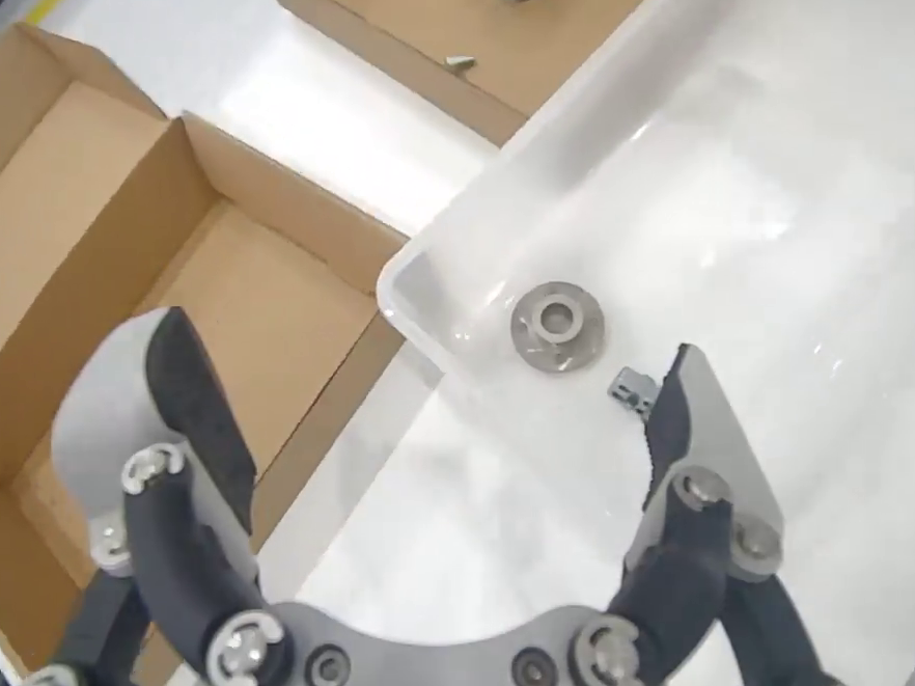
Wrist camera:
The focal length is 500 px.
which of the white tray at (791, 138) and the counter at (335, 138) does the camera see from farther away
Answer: the counter
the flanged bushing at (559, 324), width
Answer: 55 mm
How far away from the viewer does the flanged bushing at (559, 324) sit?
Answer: 300 mm
